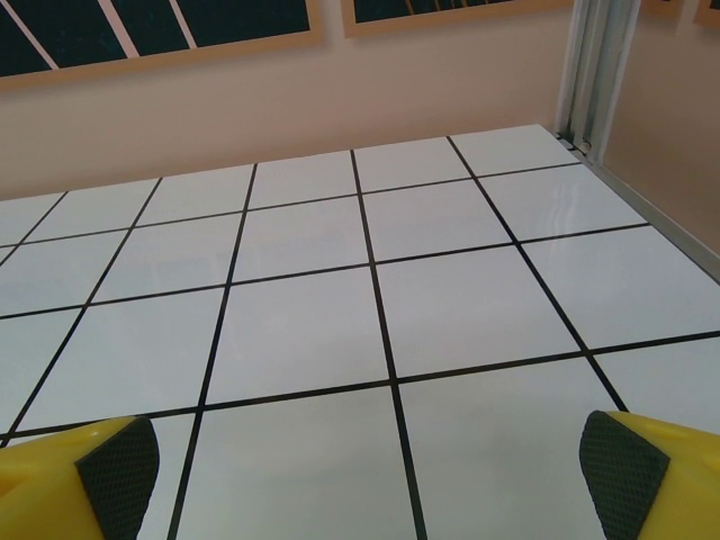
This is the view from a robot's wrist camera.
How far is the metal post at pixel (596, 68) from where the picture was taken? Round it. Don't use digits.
seventeen inches
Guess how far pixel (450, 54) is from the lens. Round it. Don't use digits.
seventeen inches
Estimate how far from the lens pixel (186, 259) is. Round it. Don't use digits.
thirteen inches
